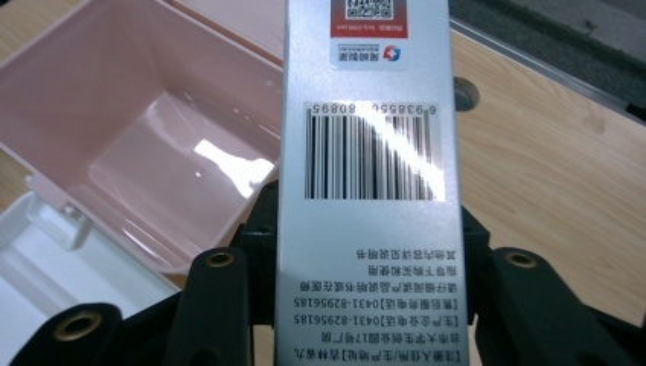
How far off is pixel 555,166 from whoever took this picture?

Roughly 0.353 meters.

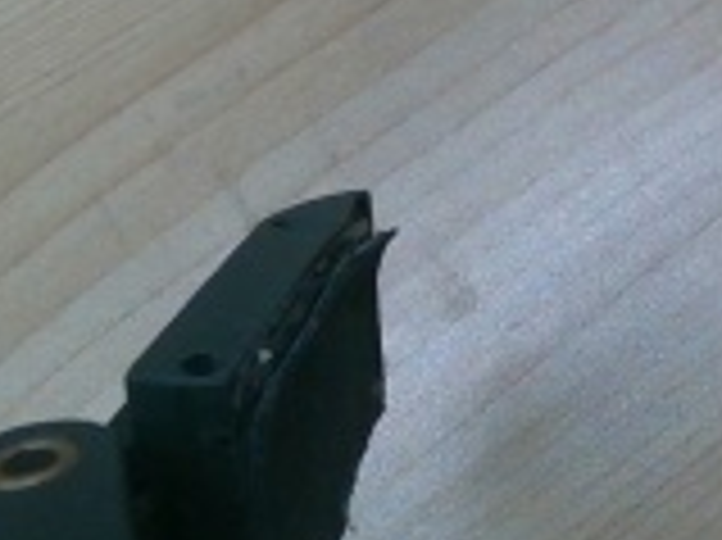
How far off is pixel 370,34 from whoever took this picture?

Roughly 0.164 meters.

